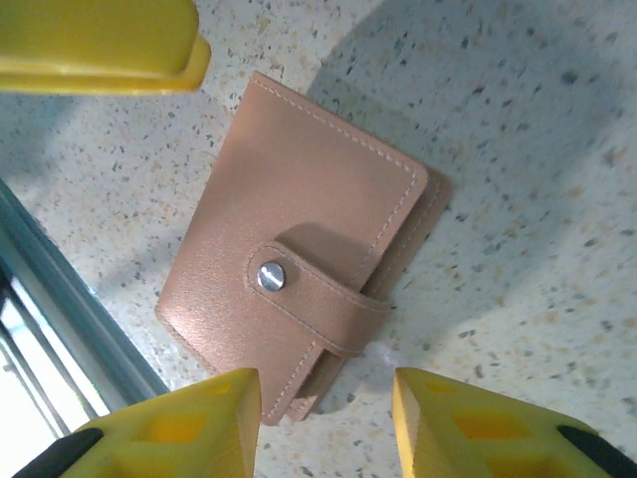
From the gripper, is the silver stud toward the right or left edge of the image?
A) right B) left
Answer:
B
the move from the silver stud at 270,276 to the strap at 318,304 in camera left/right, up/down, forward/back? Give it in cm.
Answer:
1.6 centimetres to the right, 0.8 centimetres down and 0.5 centimetres back
